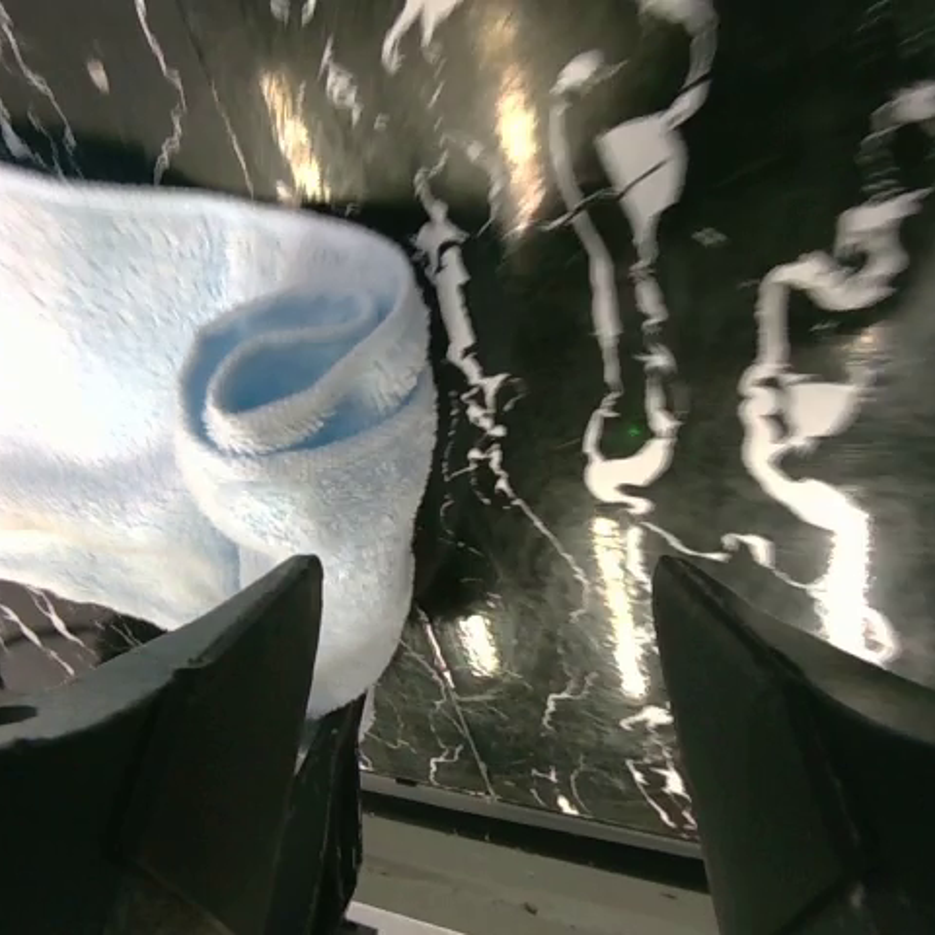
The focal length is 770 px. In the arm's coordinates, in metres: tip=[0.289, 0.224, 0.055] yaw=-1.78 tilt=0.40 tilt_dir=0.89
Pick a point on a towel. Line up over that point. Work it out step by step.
Towel: at (143, 394)
Spot straight below the gripper: (562, 429)
Gap right in the image ≈ -0.116 m
Gap up in the image ≈ -0.005 m, after correcting for the viewing angle (in raw pixels, the point is above the landing spot)
Image right, in the arm's axes = (cos(yaw), sin(yaw)) = (cos(-1.78), sin(-1.78)) = (-0.208, -0.978)
Image up, in the arm's axes = (-sin(yaw), cos(yaw)) = (0.978, -0.208)
Move = gap right × image right + gap up × image up = -0.116 × (-0.208, -0.978) + (-0.005) × (0.978, -0.208) = (0.019, 0.114) m
Goal = tip + move = (0.289, 0.224) + (0.019, 0.114) = (0.308, 0.338) m
Distance to move = √(0.019² + 0.114²) = 0.116 m
Lined up before the move (within 0.02 m)? 0.116 ≥ 0.02, so no
